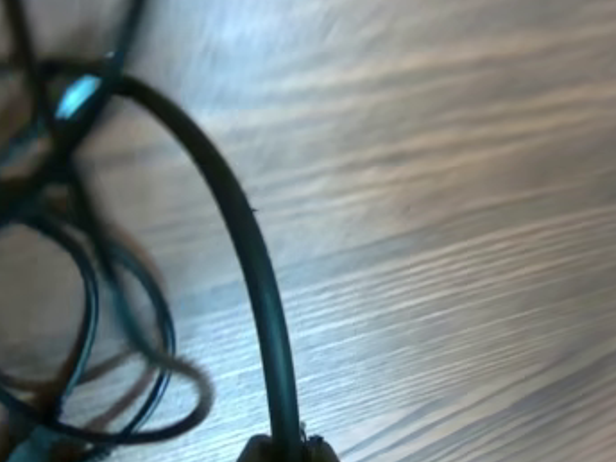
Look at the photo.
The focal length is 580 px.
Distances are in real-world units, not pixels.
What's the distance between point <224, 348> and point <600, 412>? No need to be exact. about 214 mm
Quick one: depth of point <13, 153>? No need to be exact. about 199 mm
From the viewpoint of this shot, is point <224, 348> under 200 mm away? no
